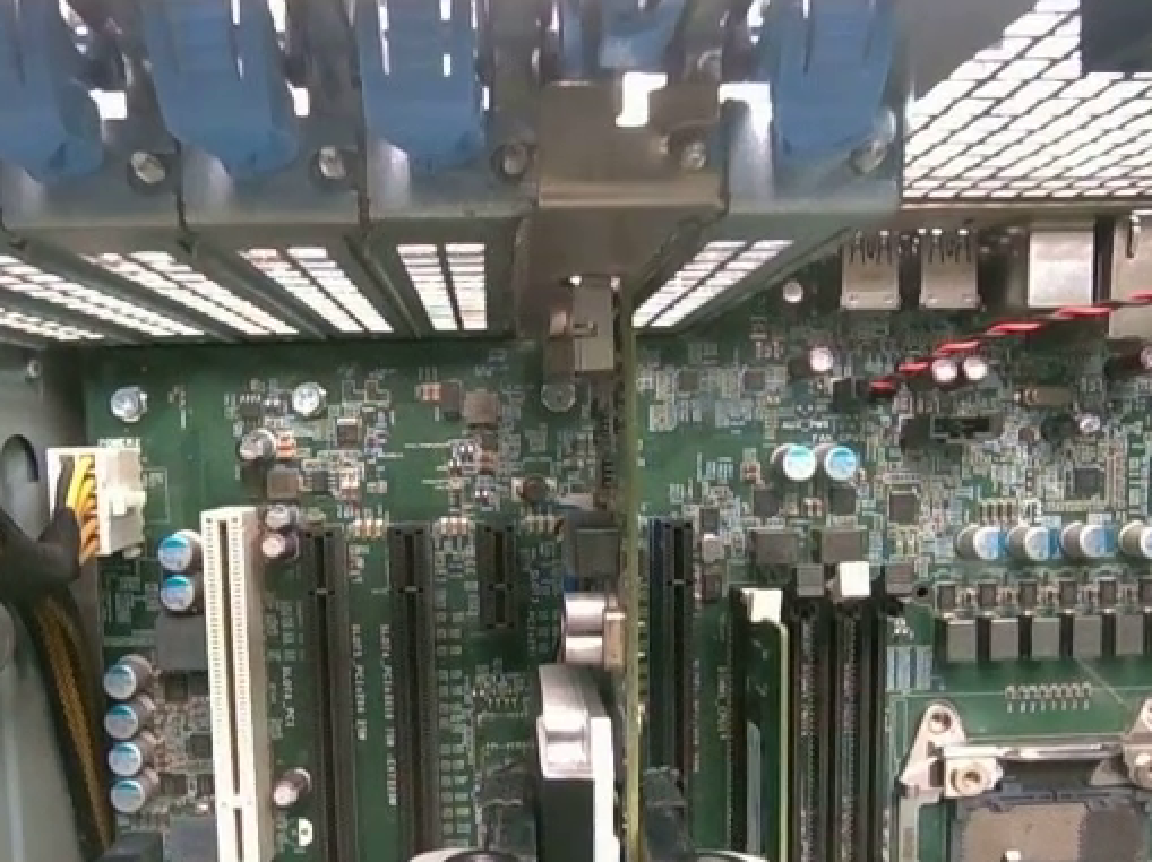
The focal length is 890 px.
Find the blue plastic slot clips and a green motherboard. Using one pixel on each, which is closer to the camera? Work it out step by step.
Blue plastic slot clips: pixel (216, 75), depth ~ 8.5 cm
Green motherboard: pixel (417, 415), depth ~ 21.0 cm
Compare the depths: 8.5 < 21.0
Closer to the camera: blue plastic slot clips
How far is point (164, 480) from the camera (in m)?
0.21
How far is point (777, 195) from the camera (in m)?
0.10
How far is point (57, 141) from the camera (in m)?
0.09
